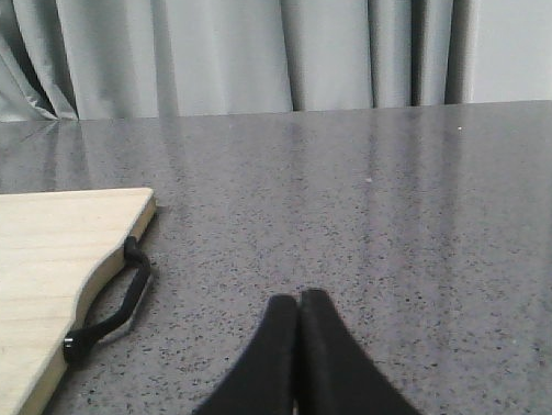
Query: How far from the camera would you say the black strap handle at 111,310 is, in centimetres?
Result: ~30.7 centimetres.
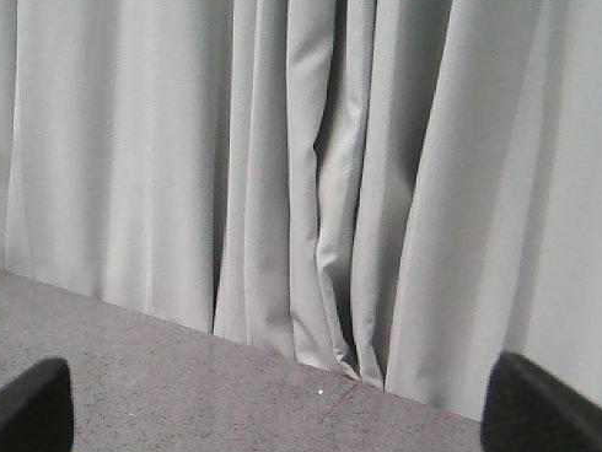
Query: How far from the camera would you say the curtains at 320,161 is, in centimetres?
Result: ~63.3 centimetres.
